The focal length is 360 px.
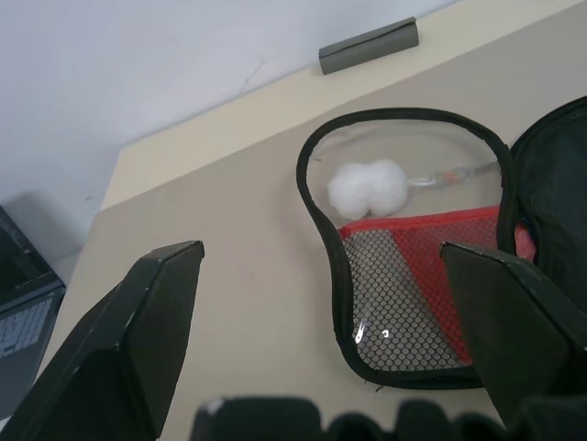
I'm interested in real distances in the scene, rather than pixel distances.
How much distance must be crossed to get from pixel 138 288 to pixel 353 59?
22.69 inches

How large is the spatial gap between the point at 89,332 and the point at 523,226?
0.25 metres

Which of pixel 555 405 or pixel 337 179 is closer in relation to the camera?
pixel 555 405

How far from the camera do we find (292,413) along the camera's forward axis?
0.154 feet

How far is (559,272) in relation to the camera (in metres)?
0.20

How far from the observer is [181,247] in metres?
0.09

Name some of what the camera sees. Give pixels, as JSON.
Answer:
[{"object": "red mesh pocket", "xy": [404, 286]}]

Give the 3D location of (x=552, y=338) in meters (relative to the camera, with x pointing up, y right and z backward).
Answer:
(-0.020, 0.045, -0.062)

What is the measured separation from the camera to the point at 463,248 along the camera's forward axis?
93 millimetres

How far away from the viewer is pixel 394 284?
233 millimetres

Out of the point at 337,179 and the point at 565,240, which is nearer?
the point at 565,240

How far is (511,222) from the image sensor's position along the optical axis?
232 mm

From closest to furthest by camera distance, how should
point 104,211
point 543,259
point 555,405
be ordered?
point 555,405, point 543,259, point 104,211

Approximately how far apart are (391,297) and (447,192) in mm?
116

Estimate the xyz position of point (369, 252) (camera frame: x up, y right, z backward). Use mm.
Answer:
(-19, 52, -252)

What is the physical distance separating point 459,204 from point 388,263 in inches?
3.43

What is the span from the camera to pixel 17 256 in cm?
69.2

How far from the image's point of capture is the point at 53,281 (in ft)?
2.35
